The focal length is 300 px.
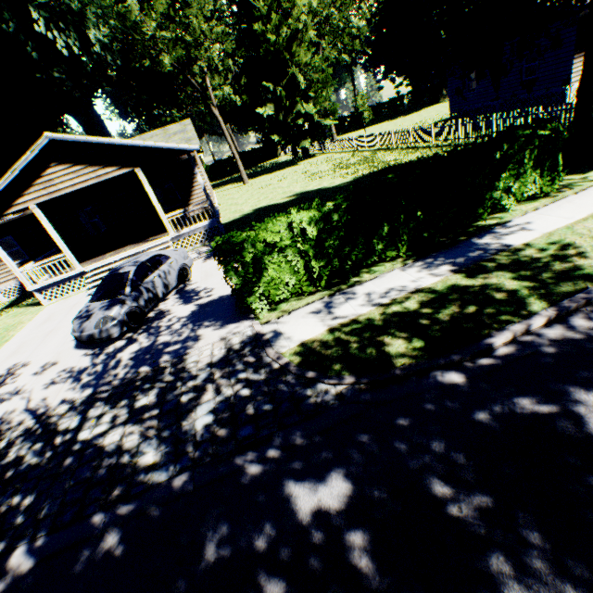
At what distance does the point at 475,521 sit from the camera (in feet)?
9.79

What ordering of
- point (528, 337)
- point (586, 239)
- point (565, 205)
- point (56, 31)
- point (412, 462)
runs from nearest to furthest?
point (412, 462) → point (528, 337) → point (586, 239) → point (565, 205) → point (56, 31)

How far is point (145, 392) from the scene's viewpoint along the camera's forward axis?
6.43 meters

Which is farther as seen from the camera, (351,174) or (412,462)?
(351,174)

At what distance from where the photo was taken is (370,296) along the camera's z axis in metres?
6.87

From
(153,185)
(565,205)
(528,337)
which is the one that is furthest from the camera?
(153,185)

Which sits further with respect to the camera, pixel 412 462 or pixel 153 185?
pixel 153 185

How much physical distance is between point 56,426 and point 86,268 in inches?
446

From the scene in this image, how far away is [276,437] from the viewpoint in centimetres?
449

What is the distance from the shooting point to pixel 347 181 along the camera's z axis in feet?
62.8

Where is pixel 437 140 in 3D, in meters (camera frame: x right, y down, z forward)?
(9.69, -10.70, 20.33)

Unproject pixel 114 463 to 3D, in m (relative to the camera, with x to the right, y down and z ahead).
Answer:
(-3.07, 2.82, 4.99)

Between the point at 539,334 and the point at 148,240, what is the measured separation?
17810 millimetres

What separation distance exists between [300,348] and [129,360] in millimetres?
4971

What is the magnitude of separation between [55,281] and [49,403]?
10508 mm

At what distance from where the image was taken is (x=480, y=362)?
4.59m

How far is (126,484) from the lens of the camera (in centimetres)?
459

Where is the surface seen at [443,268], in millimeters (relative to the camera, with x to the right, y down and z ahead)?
(3438, -662, 6941)

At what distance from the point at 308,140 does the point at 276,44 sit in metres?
9.46

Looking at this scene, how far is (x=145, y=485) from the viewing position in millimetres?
4473

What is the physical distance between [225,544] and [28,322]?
51.3ft

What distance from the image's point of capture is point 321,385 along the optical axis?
5.10 metres

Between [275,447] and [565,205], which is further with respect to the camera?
[565,205]
